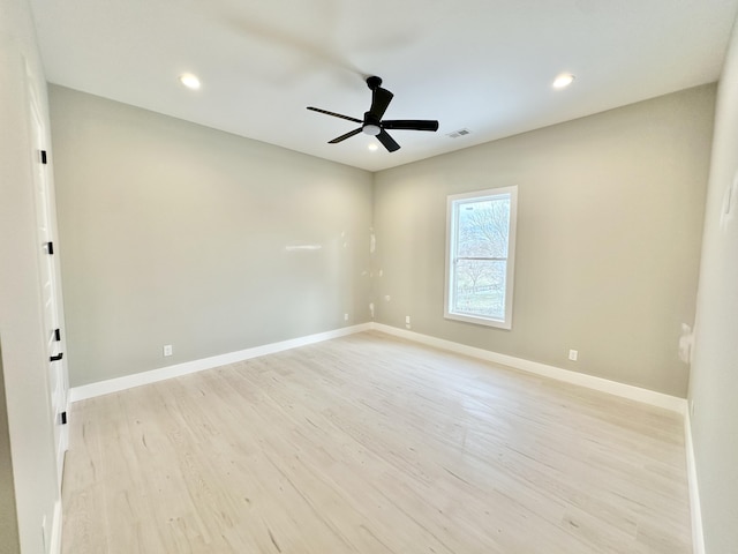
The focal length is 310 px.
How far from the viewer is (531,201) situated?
3613 mm

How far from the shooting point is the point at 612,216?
10.0 feet

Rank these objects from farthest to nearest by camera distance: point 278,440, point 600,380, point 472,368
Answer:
point 472,368
point 600,380
point 278,440

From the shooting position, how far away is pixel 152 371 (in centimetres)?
330

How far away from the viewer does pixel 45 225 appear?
211 centimetres

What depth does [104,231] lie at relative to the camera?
2.96 m

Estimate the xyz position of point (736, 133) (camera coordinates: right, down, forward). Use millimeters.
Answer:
(1876, -733, 1559)

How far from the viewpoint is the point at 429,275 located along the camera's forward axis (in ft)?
15.6

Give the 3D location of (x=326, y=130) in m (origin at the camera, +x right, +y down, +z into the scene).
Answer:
(-0.50, -1.74, 3.64)

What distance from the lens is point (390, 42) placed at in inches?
83.4

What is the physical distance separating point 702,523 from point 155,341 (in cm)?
434

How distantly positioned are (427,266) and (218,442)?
3.50m

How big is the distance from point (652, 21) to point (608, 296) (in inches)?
89.3

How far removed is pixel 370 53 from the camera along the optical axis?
7.34 ft

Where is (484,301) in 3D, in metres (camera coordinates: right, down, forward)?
(1.58, 0.34, 4.15)

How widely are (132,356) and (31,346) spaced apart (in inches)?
89.6

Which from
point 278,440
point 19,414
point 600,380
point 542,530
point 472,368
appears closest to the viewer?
point 19,414

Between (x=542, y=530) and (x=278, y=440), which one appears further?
(x=278, y=440)

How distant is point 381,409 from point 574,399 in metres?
1.91

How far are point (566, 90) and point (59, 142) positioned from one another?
14.9 feet

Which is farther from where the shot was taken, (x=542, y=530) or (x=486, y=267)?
(x=486, y=267)

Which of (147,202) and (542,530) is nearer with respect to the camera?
(542,530)

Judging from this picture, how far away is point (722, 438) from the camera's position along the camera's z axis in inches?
49.3
